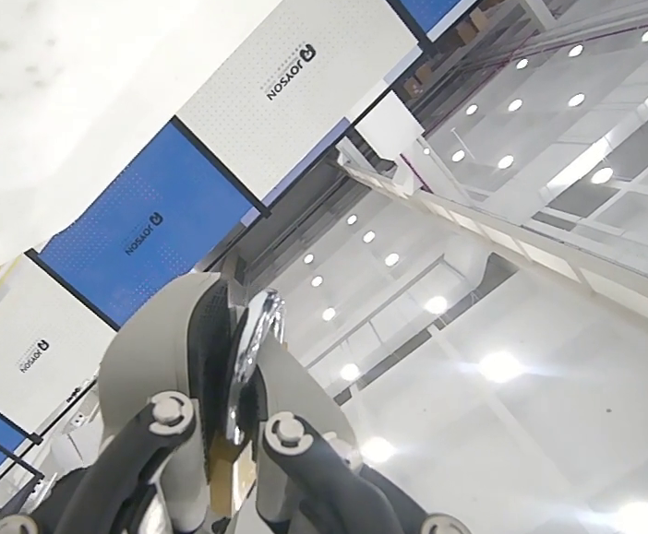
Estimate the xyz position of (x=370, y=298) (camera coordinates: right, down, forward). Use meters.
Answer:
(1.215, 0.847, 12.174)

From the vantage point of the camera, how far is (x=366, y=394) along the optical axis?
10.871 meters

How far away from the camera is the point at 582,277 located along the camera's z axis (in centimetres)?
864.8

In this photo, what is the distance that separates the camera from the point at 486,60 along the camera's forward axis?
1499.3cm

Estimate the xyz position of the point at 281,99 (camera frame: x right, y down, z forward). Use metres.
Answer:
(-0.276, -1.056, 2.928)

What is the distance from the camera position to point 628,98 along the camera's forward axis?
1032.0 cm

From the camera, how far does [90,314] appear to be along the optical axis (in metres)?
3.520

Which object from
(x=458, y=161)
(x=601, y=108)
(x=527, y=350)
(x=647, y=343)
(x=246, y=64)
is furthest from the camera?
(x=458, y=161)

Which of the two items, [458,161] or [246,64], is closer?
[246,64]

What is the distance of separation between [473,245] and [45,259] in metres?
10.369

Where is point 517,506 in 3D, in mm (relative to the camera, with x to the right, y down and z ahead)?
(3366, 4137, 7780)

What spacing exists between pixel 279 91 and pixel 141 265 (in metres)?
1.565

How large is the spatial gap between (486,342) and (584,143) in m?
4.698

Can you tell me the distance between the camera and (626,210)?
9522 millimetres

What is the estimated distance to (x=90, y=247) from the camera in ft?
10.441

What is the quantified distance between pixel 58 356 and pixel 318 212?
11.359 metres

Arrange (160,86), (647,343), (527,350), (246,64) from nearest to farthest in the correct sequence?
1. (160,86)
2. (246,64)
3. (647,343)
4. (527,350)

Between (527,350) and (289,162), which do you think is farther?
(527,350)

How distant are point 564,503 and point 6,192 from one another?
9120 millimetres

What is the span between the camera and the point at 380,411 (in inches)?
410.35

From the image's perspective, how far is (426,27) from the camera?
9.310 ft

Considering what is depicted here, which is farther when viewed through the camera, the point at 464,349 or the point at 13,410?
the point at 464,349

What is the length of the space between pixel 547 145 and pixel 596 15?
157.59 inches
